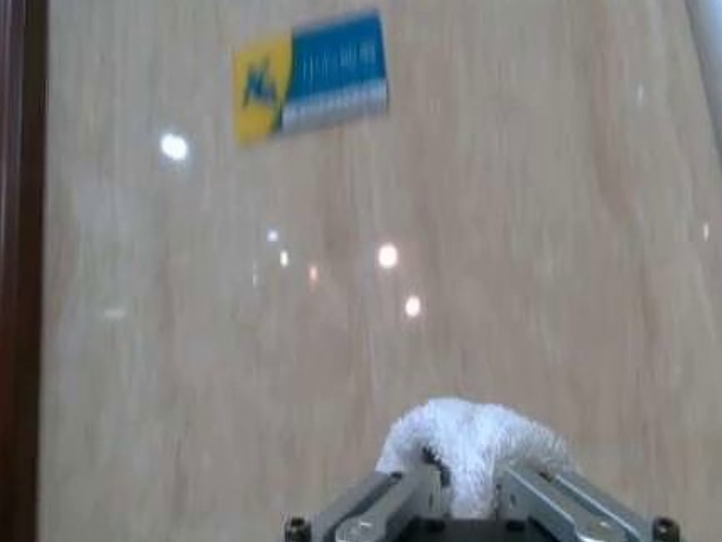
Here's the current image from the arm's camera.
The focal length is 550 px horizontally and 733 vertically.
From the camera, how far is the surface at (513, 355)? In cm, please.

Around 32.8 cm.

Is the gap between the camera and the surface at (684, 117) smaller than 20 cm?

No.

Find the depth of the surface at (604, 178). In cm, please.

Around 33.6 cm.

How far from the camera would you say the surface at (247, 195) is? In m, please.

Around 0.397 m.

